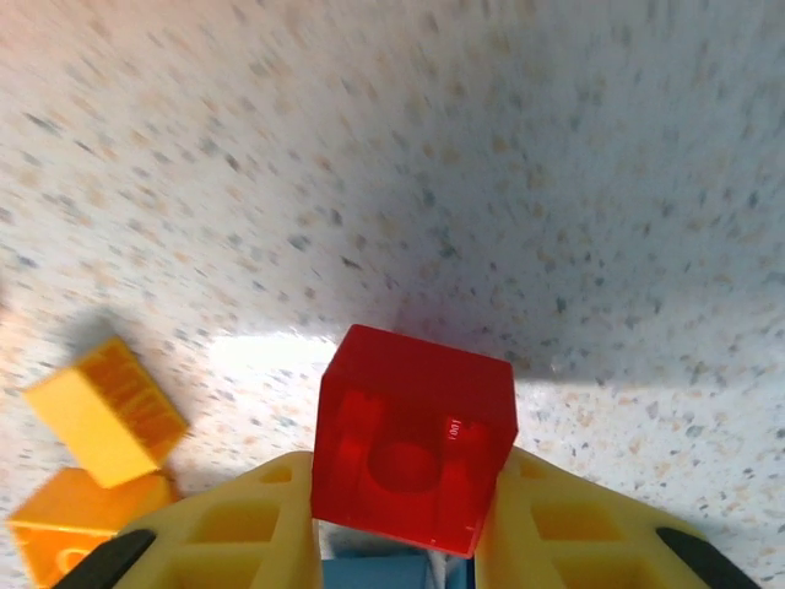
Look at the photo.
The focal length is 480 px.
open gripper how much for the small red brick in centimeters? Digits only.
3.0
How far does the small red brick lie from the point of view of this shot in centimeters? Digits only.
7.7
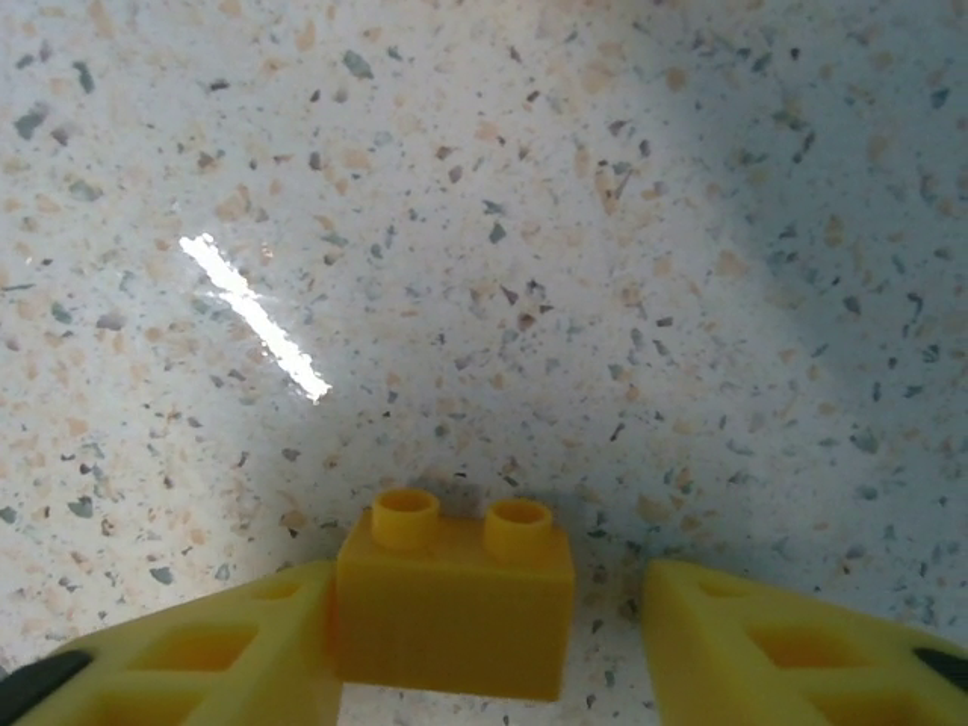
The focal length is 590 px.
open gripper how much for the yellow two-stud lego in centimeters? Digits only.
3.1
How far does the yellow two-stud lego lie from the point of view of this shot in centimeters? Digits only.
7.7
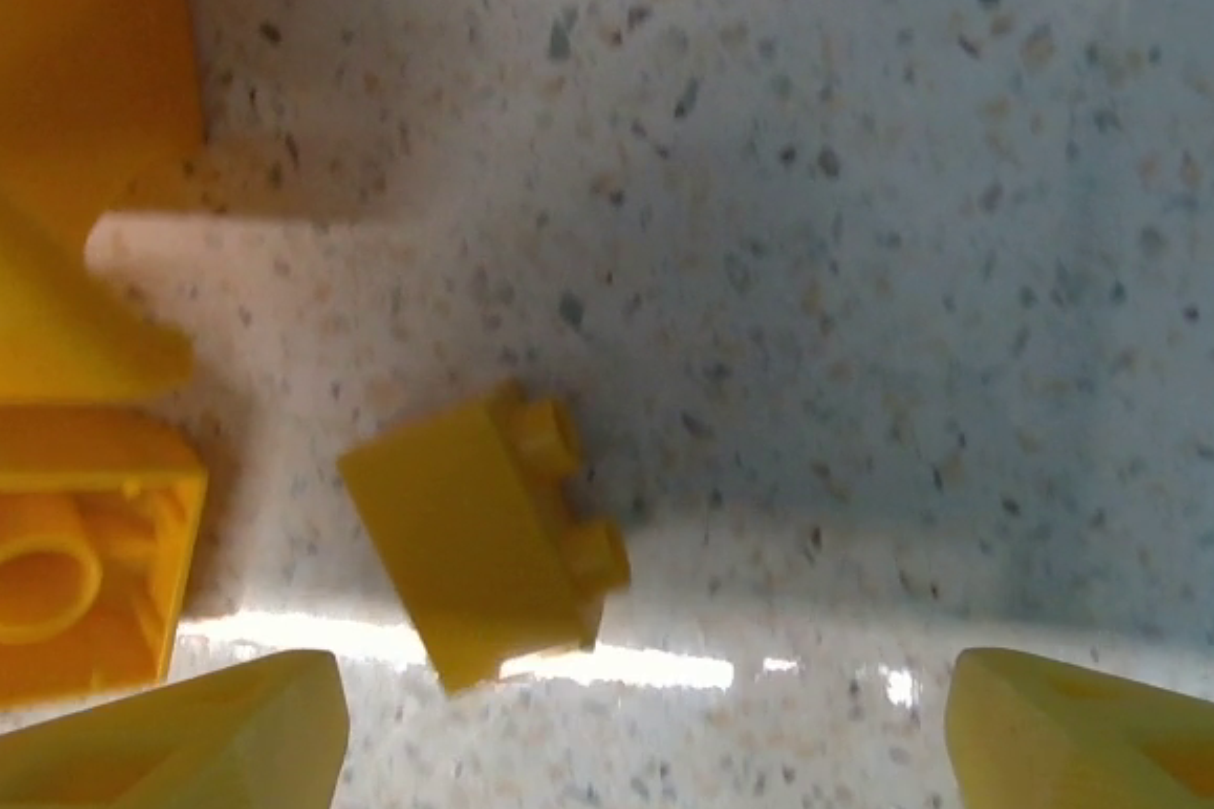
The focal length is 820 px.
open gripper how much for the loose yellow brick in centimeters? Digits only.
2.2
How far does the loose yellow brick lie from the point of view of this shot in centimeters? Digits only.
9.2
